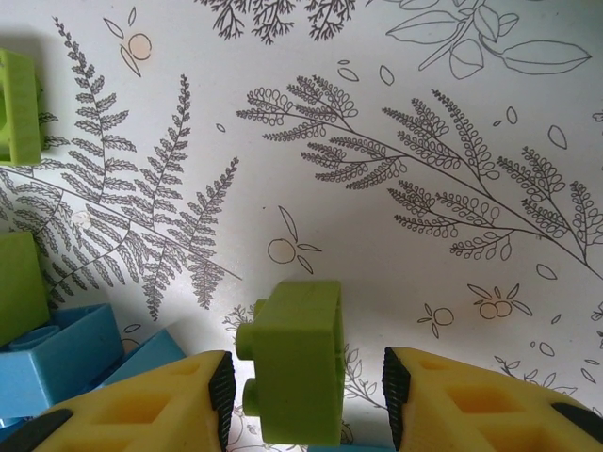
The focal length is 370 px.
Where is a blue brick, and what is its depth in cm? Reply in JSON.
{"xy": [47, 366], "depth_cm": 9.8}
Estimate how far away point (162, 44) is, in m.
0.106
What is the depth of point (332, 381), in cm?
8.1
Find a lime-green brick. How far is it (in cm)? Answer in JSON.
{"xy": [24, 308], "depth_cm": 11.6}
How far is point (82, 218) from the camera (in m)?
0.121
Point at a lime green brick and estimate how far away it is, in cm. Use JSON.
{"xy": [22, 137], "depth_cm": 10.6}
